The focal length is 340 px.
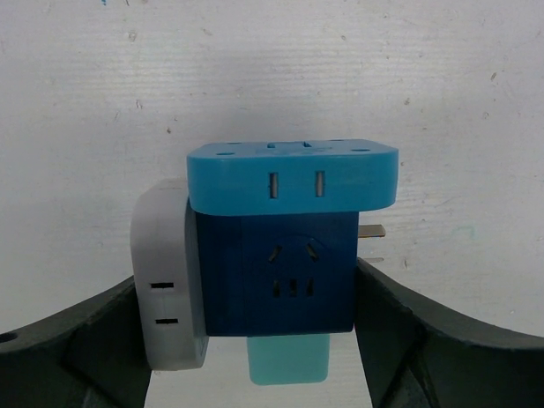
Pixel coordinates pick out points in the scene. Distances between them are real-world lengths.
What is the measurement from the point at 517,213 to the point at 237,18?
0.585 ft

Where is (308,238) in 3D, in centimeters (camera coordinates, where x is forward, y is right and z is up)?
(12.5, 1.3, -1.3)

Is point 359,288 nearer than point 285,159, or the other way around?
point 285,159

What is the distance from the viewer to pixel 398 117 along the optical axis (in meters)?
0.17

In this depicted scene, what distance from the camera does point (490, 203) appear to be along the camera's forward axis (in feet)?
0.60

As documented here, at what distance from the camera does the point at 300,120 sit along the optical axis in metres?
0.17

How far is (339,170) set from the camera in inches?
4.04

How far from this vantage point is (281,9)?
157mm

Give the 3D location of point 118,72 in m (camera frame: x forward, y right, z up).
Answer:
(0.163, -0.072, 0.062)

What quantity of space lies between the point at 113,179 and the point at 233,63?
0.08 metres

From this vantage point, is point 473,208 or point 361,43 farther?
point 473,208

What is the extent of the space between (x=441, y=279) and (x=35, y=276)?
22.7 centimetres

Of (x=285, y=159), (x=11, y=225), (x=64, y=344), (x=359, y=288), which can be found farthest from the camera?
(x=11, y=225)

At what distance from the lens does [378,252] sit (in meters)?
0.19

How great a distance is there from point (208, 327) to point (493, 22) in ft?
0.62

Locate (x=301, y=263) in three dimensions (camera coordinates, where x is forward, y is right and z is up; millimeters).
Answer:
(127, 11, -22)

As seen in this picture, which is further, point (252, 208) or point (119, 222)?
point (119, 222)

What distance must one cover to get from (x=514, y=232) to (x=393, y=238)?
0.227ft

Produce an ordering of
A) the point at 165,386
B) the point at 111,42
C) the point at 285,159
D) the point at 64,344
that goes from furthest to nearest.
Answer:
the point at 165,386, the point at 111,42, the point at 285,159, the point at 64,344

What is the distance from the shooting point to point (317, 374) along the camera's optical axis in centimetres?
16.4

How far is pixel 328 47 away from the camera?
0.16 metres

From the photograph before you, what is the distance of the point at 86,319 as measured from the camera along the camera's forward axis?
0.09m

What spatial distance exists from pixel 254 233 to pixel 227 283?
0.02 metres
